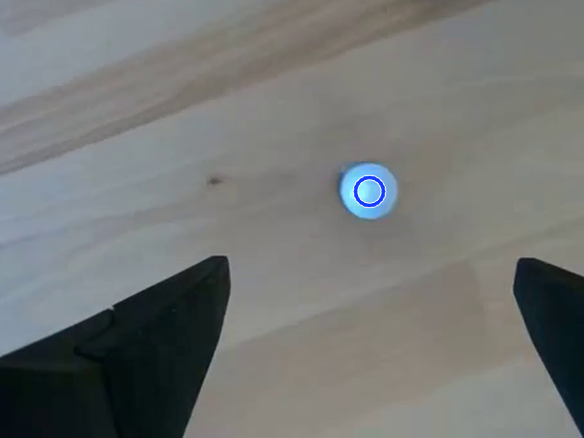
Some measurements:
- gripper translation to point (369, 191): left 0.0 inches / up 0.6 inches / forward 0.9 inches
